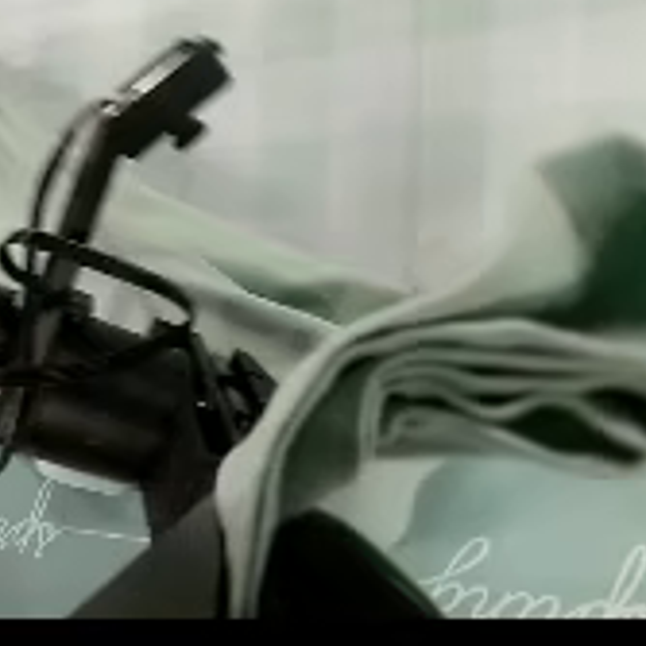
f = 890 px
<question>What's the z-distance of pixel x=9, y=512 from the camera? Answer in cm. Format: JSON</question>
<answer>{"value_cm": 51.1}</answer>
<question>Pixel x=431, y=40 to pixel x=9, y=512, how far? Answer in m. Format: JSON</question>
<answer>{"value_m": 0.351}</answer>
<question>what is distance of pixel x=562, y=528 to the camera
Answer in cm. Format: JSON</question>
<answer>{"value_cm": 39.3}</answer>
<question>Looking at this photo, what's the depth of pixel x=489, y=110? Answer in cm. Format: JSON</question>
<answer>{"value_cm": 41.3}</answer>
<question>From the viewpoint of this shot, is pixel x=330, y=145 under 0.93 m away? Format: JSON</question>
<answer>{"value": true}</answer>
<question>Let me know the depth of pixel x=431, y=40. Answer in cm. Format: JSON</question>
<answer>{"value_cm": 42.7}</answer>
